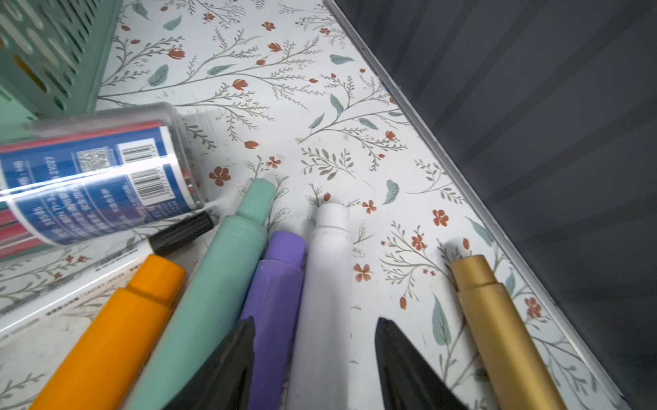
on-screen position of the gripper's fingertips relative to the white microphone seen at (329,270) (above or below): below
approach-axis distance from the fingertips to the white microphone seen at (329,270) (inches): 2.0
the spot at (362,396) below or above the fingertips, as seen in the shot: below
